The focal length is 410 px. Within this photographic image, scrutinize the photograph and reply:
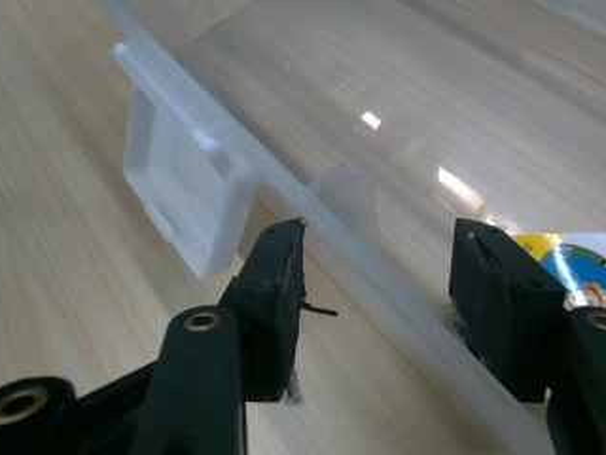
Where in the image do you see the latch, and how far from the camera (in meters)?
(182, 190), 0.155 meters

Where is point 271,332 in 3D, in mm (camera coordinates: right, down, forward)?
(-6, 19, 77)

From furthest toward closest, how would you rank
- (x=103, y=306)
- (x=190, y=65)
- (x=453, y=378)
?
1. (x=190, y=65)
2. (x=103, y=306)
3. (x=453, y=378)

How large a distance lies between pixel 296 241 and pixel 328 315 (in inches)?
3.88

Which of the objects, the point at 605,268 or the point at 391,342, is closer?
the point at 605,268

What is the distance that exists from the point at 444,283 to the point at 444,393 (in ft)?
0.151

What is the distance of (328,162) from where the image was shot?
0.221 meters

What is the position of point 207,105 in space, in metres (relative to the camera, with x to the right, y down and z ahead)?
(-0.026, -0.033, 0.114)

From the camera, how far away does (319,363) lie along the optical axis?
17.8cm

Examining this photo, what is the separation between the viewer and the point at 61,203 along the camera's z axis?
247 millimetres

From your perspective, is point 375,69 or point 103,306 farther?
point 375,69

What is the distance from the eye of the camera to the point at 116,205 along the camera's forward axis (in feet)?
0.781

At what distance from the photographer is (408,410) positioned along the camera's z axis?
162 millimetres

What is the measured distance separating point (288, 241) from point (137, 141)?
102 millimetres

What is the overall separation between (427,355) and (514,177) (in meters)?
0.098

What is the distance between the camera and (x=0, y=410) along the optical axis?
61 millimetres

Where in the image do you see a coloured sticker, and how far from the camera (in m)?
(595, 275), 0.105 m

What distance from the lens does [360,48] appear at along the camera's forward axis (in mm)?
253

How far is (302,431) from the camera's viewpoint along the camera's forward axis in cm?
16.8
